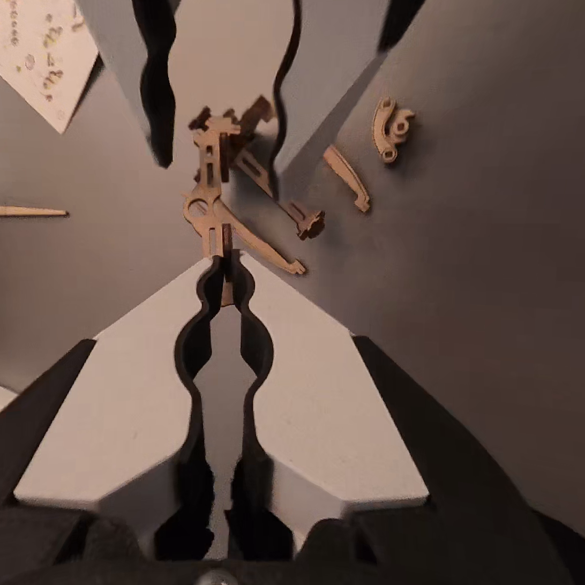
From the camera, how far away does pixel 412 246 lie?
227 mm

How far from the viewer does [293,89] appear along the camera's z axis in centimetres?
11.2

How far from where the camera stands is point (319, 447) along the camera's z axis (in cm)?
7.3

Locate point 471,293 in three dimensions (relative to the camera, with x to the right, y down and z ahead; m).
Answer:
(0.083, 0.001, 0.221)

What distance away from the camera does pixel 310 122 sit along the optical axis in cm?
11.9

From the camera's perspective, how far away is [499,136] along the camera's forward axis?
215mm

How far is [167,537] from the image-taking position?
0.899 ft

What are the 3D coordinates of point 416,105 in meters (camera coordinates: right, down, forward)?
(0.058, -0.091, 0.223)

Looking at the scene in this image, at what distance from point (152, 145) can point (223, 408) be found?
172mm

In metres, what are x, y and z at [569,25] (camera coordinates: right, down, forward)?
(0.115, -0.114, 0.205)

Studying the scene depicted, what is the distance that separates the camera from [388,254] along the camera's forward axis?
0.23 m

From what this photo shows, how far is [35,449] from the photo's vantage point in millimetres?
66

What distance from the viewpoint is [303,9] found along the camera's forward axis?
0.10 meters

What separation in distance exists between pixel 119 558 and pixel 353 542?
0.03 meters
